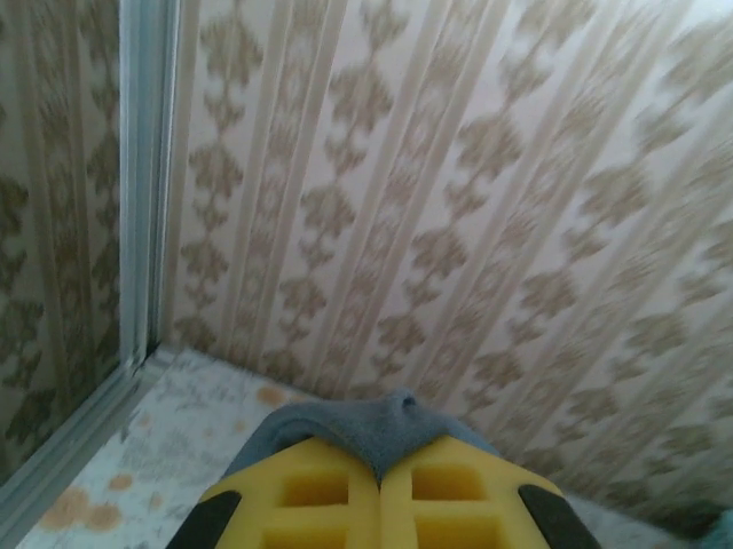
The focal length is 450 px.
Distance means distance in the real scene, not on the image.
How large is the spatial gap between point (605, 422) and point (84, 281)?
698mm

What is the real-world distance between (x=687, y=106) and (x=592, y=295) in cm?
21.6

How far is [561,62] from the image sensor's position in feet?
1.339

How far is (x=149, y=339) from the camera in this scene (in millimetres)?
670

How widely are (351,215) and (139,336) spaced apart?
14.95 inches

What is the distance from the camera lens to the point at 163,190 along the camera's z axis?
21.61 inches

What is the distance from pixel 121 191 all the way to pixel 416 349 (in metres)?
0.418

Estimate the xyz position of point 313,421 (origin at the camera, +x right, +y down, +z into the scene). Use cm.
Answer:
(-1.1, 2.8, 8.4)

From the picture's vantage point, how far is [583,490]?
0.693 meters

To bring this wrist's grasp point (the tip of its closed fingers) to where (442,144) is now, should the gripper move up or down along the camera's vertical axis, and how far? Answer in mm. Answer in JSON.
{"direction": "up", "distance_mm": 172}

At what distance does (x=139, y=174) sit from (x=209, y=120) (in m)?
0.105

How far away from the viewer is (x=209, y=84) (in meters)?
0.478

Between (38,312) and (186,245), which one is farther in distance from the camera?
(186,245)

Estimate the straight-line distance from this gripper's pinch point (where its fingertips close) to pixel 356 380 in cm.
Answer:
58.3

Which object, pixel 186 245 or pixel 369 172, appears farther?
pixel 186 245

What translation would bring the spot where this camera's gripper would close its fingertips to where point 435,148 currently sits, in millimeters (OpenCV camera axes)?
(67, -169, 377)

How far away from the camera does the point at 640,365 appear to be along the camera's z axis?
1.840 feet

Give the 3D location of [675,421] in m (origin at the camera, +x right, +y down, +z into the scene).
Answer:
(0.411, 0.197, 0.595)

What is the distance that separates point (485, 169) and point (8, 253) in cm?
46.0

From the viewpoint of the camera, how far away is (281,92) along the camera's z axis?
470mm

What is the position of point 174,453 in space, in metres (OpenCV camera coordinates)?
(-0.239, 0.218, 0.540)

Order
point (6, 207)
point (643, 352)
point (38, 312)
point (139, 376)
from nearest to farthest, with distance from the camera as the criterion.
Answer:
point (6, 207) < point (38, 312) < point (643, 352) < point (139, 376)

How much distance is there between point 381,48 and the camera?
0.431m

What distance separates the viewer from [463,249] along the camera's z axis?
20.69 inches

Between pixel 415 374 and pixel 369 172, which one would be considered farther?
pixel 415 374

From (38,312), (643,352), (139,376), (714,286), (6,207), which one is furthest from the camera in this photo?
(139,376)

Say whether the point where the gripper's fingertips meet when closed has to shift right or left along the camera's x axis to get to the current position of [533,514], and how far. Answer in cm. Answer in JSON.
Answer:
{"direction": "right", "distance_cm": 1.9}
